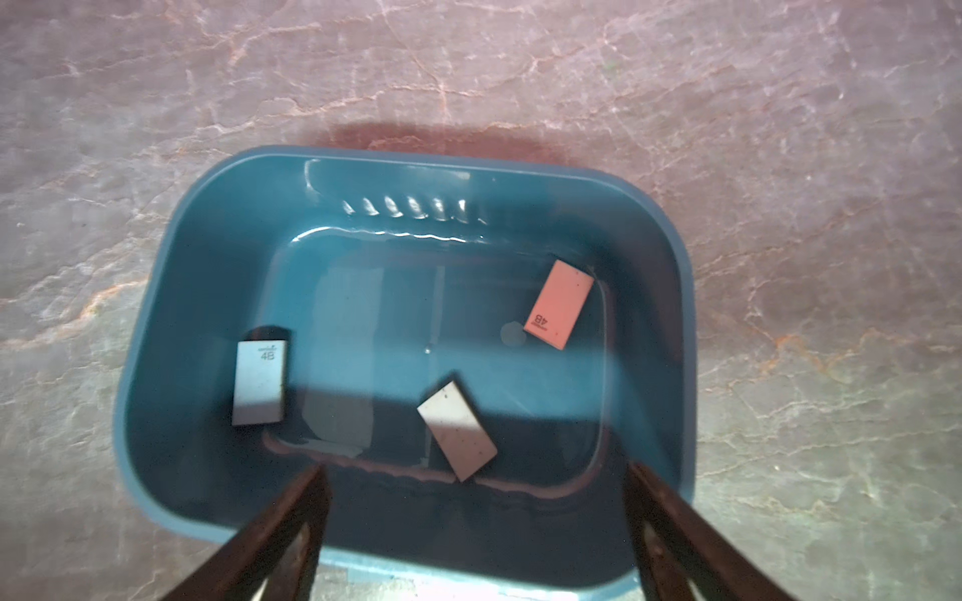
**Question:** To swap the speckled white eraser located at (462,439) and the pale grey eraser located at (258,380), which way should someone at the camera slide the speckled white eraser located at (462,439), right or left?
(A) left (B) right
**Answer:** (A) left

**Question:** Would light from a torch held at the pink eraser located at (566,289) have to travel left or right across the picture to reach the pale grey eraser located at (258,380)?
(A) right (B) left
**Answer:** (B) left

